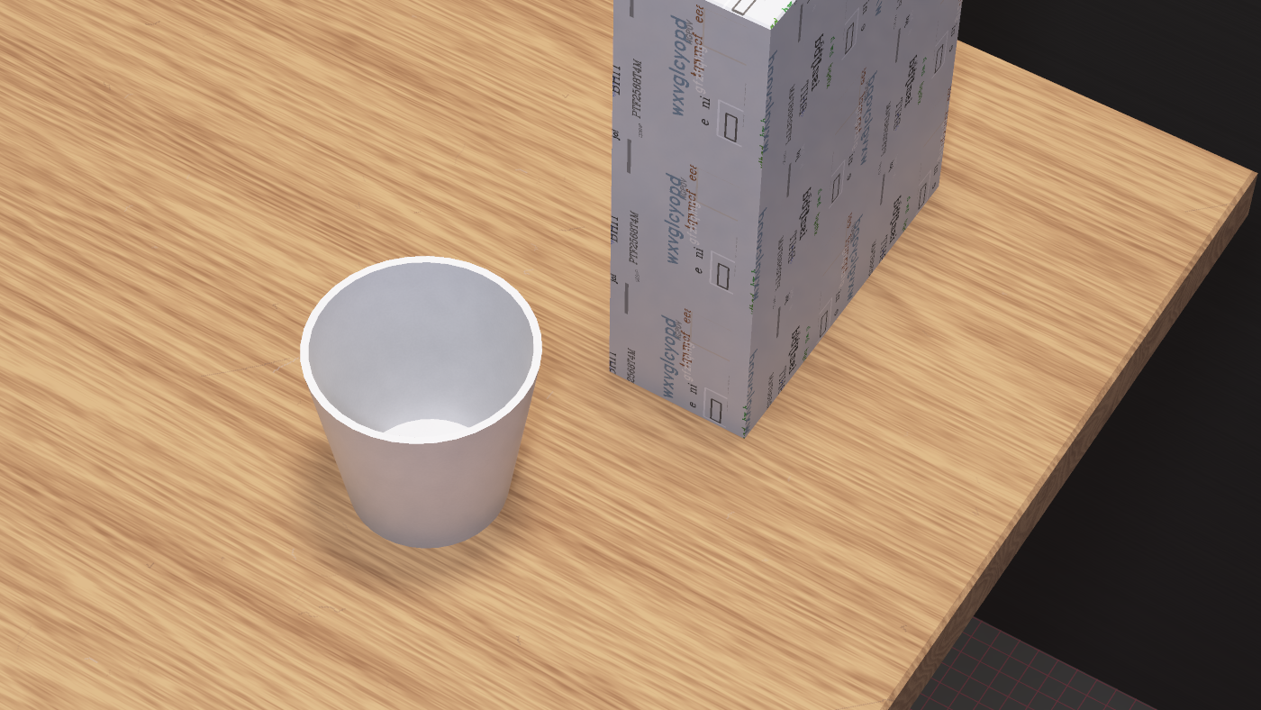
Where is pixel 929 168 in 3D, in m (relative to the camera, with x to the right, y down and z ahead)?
(0.120, -0.075, 1.346)

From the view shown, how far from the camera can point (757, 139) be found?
1156 mm

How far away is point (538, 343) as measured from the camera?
3.970 feet

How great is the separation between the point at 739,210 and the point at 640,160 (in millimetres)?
42

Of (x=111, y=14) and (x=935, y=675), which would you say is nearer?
(x=111, y=14)

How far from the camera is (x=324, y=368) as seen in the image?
1229mm

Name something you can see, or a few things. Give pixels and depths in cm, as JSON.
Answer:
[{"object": "cup", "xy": [423, 381], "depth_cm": 127.3}]

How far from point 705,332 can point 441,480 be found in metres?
0.12

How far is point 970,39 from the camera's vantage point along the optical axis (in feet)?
6.27

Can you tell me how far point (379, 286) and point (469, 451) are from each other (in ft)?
0.27

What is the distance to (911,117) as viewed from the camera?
1.29m

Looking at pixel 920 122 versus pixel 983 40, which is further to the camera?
pixel 983 40

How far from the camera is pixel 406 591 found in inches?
48.82

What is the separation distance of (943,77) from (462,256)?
8.09 inches

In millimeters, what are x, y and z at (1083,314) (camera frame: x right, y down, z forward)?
(180, -16, 1328)

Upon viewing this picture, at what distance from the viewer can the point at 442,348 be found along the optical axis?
1.26 metres

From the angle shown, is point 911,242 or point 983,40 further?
point 983,40

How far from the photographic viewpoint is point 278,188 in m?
1.36
